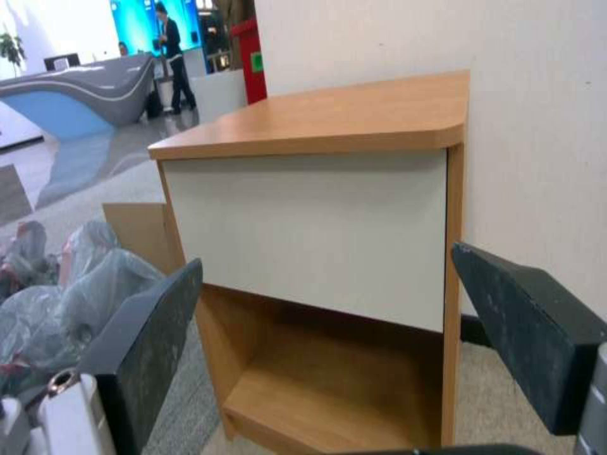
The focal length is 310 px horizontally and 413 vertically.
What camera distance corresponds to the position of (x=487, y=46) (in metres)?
0.521

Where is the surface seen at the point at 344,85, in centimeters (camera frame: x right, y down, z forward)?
(8.3, -22.3, 64.1)

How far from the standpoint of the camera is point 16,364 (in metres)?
0.674

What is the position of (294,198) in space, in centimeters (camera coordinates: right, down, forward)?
(-1.2, -2.6, 35.5)

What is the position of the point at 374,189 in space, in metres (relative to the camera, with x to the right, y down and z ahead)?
(0.070, -0.030, 0.309)

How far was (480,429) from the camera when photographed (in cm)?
56.7

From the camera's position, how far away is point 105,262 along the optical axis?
0.739 meters

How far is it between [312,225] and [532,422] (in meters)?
0.531

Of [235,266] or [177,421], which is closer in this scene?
[235,266]

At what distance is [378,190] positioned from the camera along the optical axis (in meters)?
0.308

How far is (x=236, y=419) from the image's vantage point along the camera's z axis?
0.588 metres

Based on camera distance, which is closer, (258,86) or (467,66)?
(467,66)

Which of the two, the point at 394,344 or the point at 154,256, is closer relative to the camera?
the point at 394,344

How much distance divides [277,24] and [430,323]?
55.5 cm

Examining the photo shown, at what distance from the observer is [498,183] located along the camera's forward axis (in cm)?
58.4

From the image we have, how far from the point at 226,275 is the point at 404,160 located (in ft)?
0.937

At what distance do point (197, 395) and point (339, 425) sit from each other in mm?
351

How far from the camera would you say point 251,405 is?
0.564 metres

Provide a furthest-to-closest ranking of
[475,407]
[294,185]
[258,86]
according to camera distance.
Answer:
[258,86] → [475,407] → [294,185]

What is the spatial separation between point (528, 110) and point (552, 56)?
66mm

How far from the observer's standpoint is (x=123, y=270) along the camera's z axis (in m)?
0.781

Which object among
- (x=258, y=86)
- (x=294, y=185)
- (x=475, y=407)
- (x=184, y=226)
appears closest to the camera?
(x=294, y=185)

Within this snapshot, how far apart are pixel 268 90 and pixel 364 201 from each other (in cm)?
48.2
